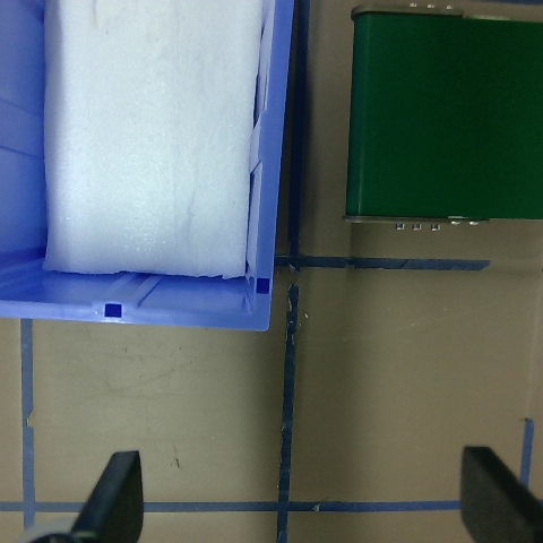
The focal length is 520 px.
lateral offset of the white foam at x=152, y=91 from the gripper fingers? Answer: left by 3.9 in
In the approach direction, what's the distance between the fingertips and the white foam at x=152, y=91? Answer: approx. 11.2 in
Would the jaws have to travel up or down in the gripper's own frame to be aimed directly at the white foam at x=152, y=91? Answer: up
